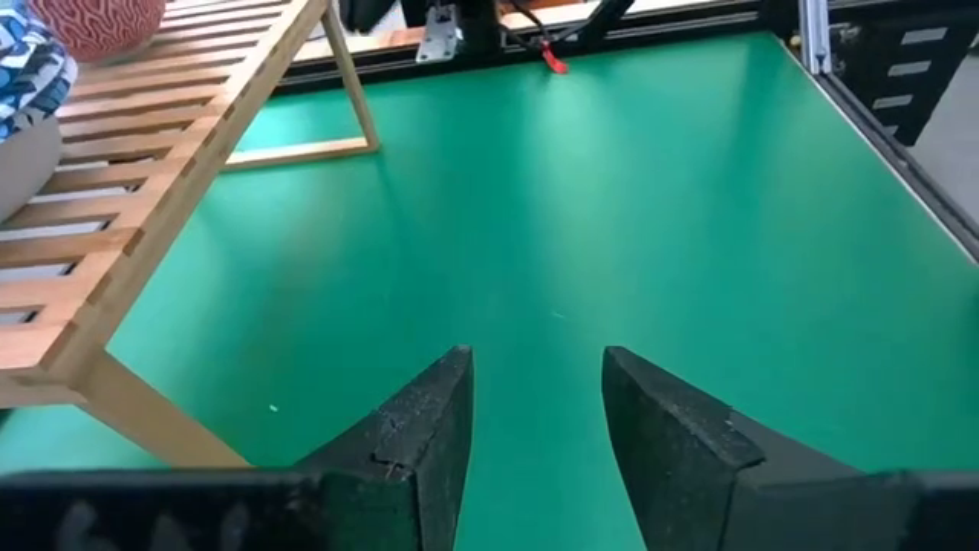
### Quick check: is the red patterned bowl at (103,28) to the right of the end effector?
no

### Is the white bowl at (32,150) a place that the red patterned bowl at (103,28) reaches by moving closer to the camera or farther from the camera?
closer

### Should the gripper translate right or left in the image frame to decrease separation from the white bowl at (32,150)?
left

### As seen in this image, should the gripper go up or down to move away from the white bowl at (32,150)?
down

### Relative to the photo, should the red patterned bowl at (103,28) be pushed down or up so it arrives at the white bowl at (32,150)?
down

